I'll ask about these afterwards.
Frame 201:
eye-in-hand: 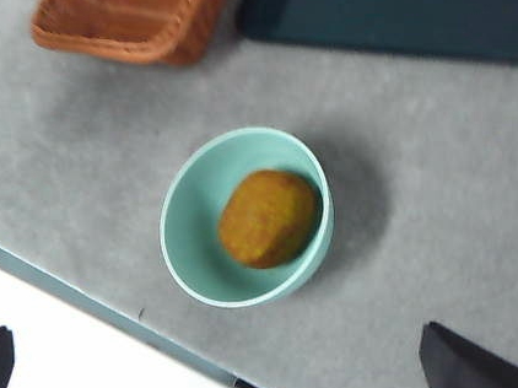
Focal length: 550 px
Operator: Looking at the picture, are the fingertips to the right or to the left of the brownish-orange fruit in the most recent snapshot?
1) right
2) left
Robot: 2) left
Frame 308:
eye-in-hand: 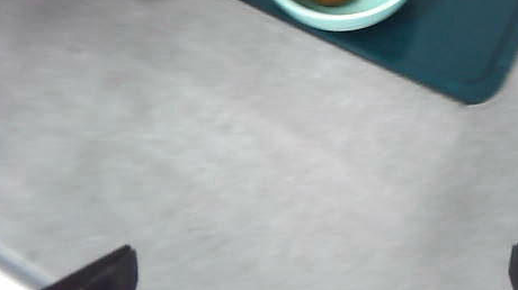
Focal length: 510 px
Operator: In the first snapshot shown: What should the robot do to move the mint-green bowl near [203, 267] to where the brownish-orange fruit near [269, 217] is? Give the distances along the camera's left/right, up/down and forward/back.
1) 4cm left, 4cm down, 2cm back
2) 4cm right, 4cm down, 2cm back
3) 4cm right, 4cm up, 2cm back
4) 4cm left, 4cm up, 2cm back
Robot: 3) 4cm right, 4cm up, 2cm back
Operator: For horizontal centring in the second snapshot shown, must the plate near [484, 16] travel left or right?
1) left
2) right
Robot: 1) left
